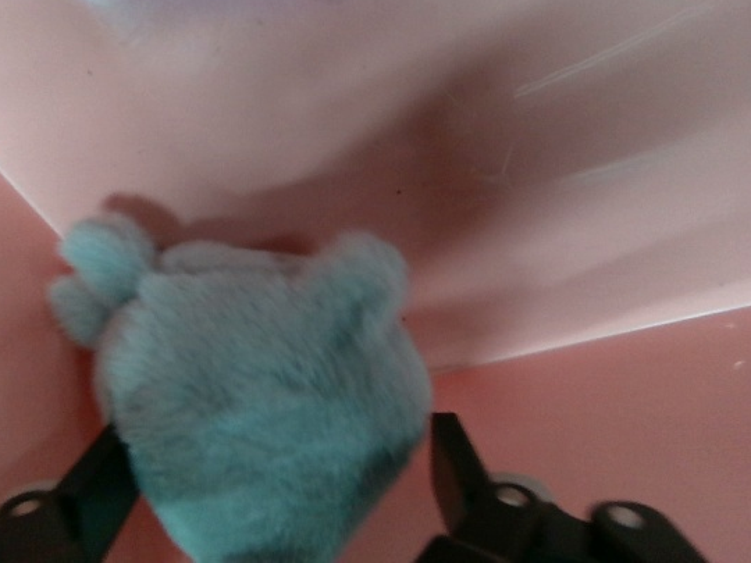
The lateral shift required before the jaws line up with the pale plush toy is 3 millimeters to the left.
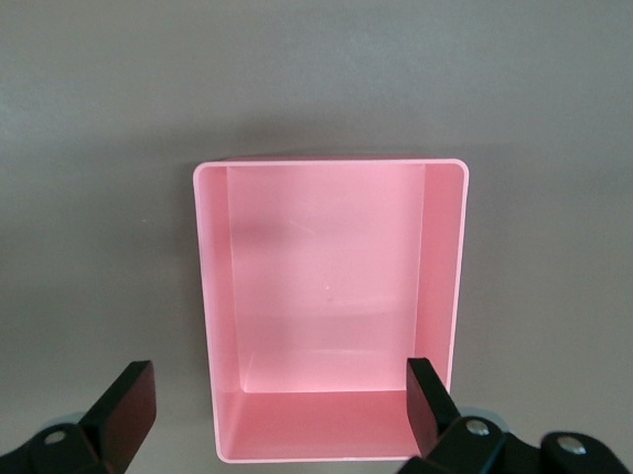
The lateral shift required before the jaws line up with the pink bin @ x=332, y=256 is 41 millimeters to the right.
